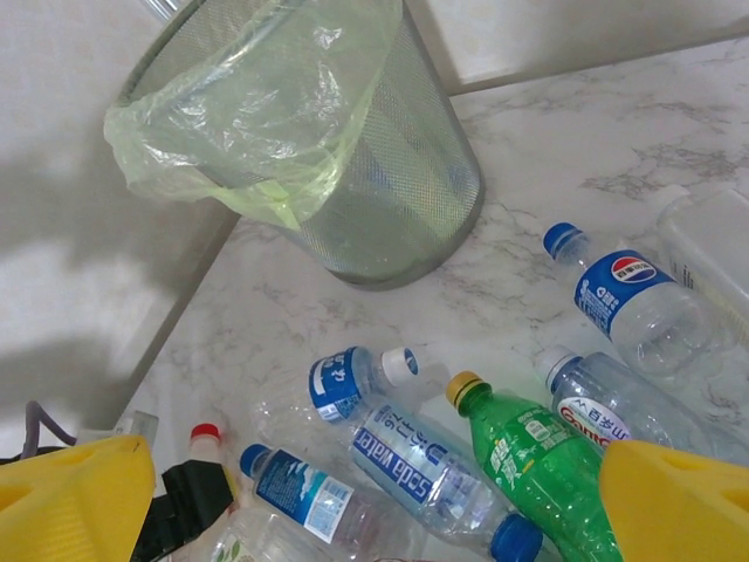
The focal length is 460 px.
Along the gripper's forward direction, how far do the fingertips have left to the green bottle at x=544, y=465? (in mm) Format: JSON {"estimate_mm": 134}
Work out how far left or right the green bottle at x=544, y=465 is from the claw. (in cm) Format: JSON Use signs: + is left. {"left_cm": -9.9}
